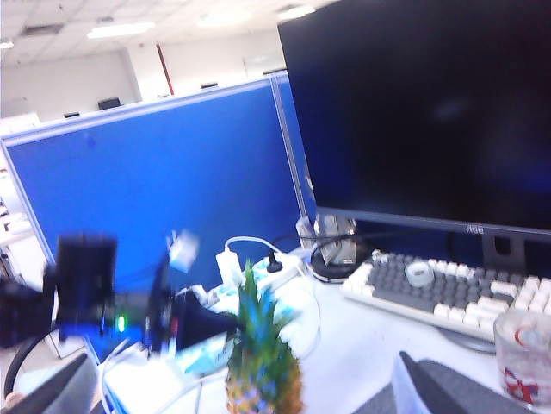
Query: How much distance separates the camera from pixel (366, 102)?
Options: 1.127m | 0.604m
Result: 0.604m
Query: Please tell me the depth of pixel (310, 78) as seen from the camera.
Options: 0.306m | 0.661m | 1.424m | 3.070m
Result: 0.661m
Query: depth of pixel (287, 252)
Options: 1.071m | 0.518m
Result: 1.071m
